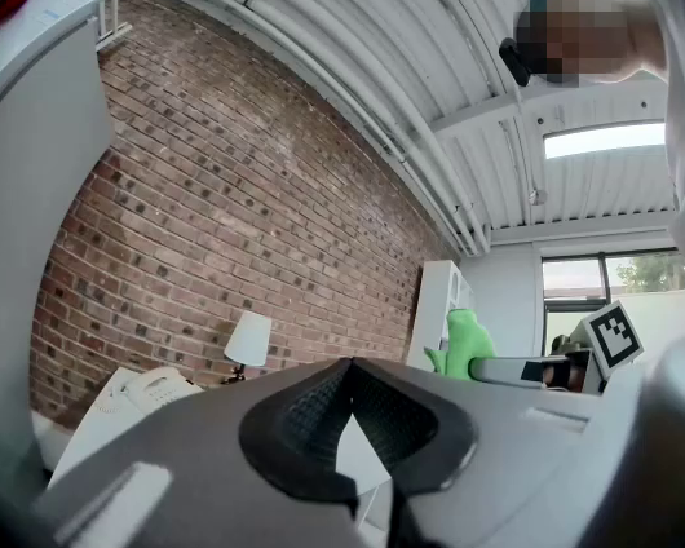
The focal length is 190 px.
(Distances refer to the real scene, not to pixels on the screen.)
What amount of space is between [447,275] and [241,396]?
5.850 feet

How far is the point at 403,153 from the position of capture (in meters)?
1.432

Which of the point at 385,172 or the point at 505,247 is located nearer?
the point at 385,172

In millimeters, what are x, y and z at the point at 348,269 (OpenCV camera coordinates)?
(35, -28, 1207)

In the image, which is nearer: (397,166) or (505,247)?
(397,166)

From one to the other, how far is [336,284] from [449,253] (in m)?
2.003

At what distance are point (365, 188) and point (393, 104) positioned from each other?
2.608 ft

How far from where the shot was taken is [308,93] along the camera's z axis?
39.60 inches

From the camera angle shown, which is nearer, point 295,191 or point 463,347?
point 463,347

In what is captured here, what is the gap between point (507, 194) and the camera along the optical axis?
1.846 meters

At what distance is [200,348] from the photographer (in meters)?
0.676

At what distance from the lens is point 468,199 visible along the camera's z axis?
65.19 inches

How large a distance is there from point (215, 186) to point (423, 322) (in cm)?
170.4

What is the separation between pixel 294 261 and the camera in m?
0.968

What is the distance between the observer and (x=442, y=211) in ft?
6.419

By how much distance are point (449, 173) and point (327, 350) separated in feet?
5.551

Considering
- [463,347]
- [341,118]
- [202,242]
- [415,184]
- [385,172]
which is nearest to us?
[463,347]

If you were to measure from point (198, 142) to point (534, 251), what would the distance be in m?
3.630

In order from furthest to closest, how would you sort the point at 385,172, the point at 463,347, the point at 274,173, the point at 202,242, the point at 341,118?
1. the point at 385,172
2. the point at 341,118
3. the point at 274,173
4. the point at 202,242
5. the point at 463,347

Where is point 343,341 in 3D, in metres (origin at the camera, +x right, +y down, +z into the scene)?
(0.001, 0.419, 1.171)

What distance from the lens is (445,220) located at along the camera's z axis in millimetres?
2017

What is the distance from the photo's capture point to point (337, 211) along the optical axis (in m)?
1.164

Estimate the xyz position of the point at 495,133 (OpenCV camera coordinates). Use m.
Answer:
(1.420, -1.308, 1.252)
